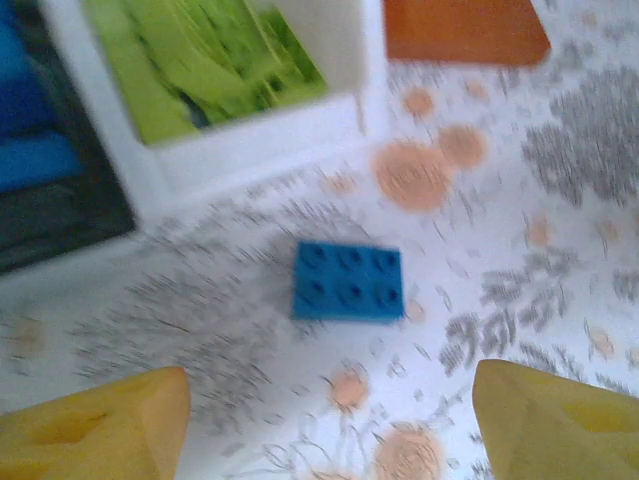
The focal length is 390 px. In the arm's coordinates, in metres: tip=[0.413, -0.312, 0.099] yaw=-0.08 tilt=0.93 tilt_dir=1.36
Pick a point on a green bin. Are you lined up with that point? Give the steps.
Green bin: at (251, 140)
Spot straight below the gripper: (298, 405)
Error right in the picture ≈ -0.026 m
Error up in the picture ≈ 0.100 m
Picture right, in the arm's axes = (cos(yaw), sin(yaw)) = (cos(-0.08), sin(-0.08)) = (0.997, -0.080)
Picture up, in the arm's axes = (-sin(yaw), cos(yaw)) = (0.080, 0.997)
Move = error right * picture right + error up * picture up = -0.026 * (0.997, -0.080) + 0.100 * (0.080, 0.997) = (-0.018, 0.102) m
Target = tip + move = (0.413, -0.312) + (-0.018, 0.102) = (0.395, -0.210) m
Distance to move = sqrt((-0.018)^2 + 0.102^2) = 0.104 m
Lined up (within 0.02 m)? 0.104 >= 0.02, so no
